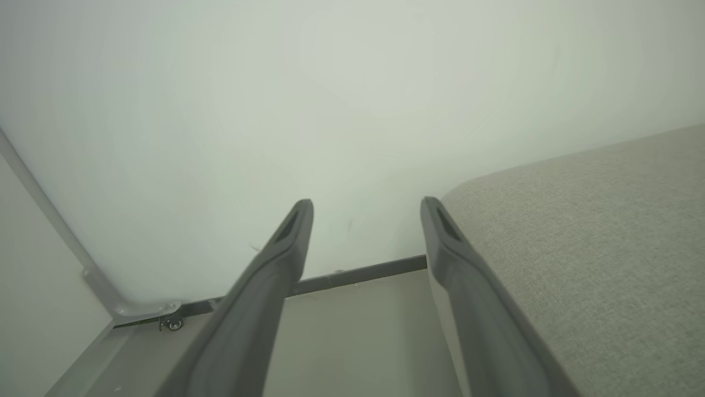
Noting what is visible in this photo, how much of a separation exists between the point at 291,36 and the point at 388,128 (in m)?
0.264

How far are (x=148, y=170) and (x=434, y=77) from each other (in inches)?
27.42

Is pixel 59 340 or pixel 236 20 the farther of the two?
pixel 59 340

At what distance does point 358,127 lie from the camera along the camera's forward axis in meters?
0.607

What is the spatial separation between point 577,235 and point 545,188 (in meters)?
0.102

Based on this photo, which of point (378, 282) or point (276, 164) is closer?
point (276, 164)

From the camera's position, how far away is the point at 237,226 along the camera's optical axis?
735 millimetres

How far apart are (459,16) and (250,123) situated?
46.9 centimetres

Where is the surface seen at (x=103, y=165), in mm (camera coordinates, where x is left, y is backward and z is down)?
(618, -650, -134)

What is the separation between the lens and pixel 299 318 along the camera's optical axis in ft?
2.511

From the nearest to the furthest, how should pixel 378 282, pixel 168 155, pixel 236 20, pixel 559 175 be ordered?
pixel 559 175, pixel 236 20, pixel 168 155, pixel 378 282

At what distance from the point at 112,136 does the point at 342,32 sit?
0.576m

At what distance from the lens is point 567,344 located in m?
0.195

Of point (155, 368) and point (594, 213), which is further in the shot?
point (155, 368)

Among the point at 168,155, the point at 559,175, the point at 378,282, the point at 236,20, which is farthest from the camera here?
the point at 378,282

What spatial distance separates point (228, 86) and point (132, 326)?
0.840 metres

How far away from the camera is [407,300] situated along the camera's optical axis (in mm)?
736

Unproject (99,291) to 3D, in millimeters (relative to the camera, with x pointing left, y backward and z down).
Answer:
(751, -773, 213)

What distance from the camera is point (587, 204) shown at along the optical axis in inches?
11.25

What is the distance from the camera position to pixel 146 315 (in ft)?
2.632

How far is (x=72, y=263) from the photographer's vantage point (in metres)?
0.729

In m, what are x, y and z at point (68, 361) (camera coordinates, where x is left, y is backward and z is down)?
(0.730, -0.649, 0.363)

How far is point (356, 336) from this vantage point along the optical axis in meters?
0.677
